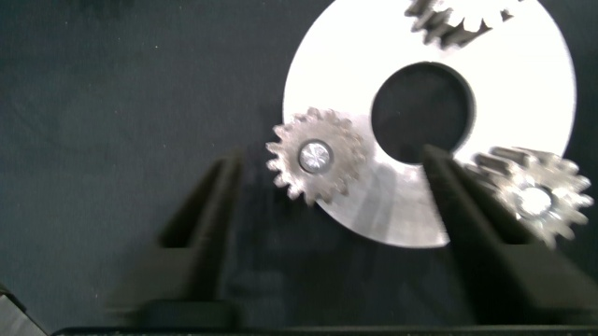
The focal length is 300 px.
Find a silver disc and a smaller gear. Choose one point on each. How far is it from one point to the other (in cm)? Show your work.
Silver disc: pixel (360, 45), depth ≈ 14.6 cm
Smaller gear: pixel (319, 149), depth ≈ 14.0 cm
Difference in the image plane ≈ 5.5 cm
Depth difference = 14.6 − 14.0 = 0.6 cm
Straight-line distance = √(difference in the image plane² + depth difference²) = √(5.5² + 0.6²) = 5.5 cm
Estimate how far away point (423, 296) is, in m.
0.172
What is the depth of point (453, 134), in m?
0.154
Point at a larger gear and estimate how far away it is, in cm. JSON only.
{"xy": [455, 20], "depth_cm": 12.3}
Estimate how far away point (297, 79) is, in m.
0.150
